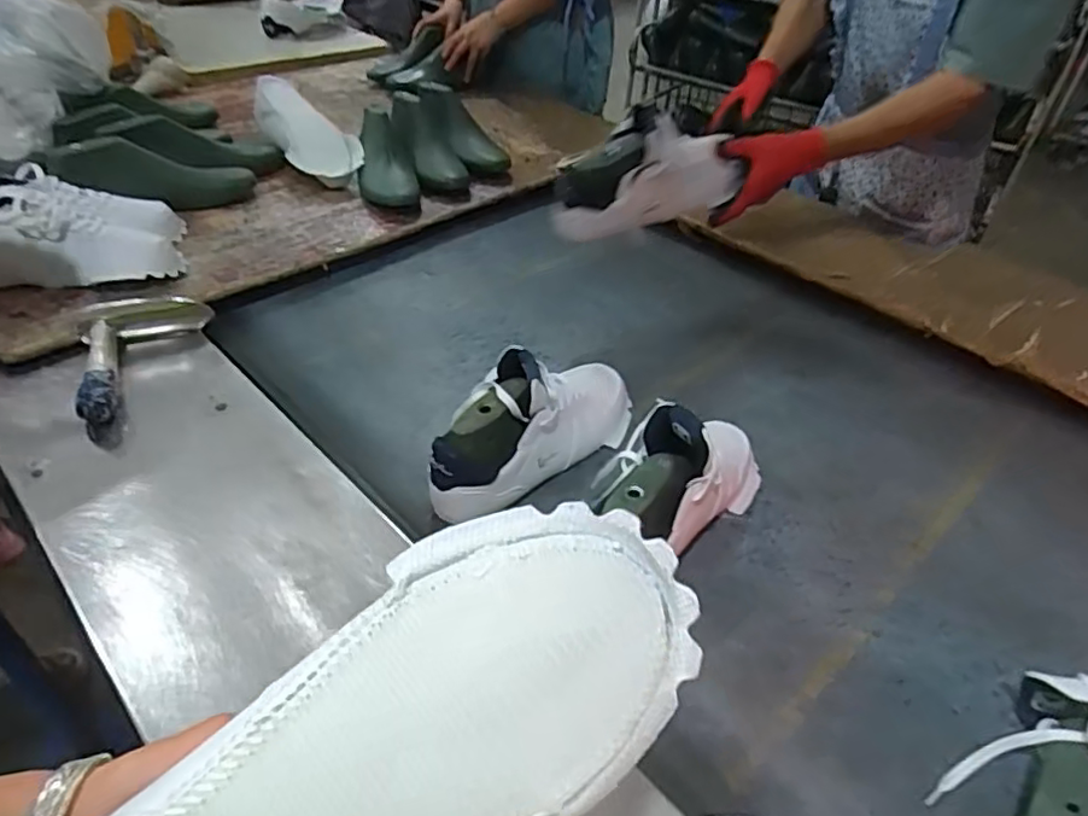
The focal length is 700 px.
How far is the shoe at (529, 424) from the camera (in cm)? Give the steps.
Edge pixels: (428, 487), (624, 381)
Real size across the view ≈ 23.5 cm
Apparent size = sqrt((624 - 428)^2 + (487 - 381)^2) = 223 px
Depth = focal length * real size / apparent size = 700 * 23.5 / 223 = 73.8 cm
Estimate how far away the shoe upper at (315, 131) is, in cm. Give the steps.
Edge pixels: (254, 91), (356, 173)
Real size across the view ≈ 22.6 cm
Apparent size = sqrt((356 - 254)^2 + (173 - 91)^2) = 131 px
Depth = focal length * real size / apparent size = 700 * 22.6 / 131 = 120.8 cm
